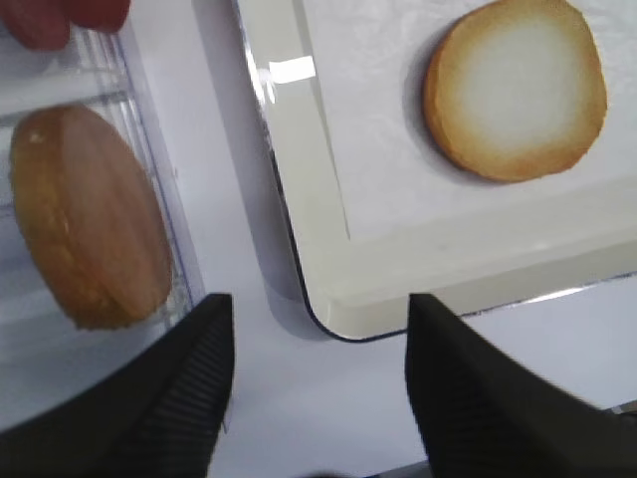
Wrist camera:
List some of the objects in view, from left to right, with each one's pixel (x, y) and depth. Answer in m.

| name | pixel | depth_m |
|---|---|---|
| red object | [37, 24] | 0.195 |
| round bread bun | [89, 214] | 0.174 |
| white parchment paper | [371, 57] | 0.261 |
| cream enamel tray | [492, 256] | 0.285 |
| round bread bun | [516, 90] | 0.254 |

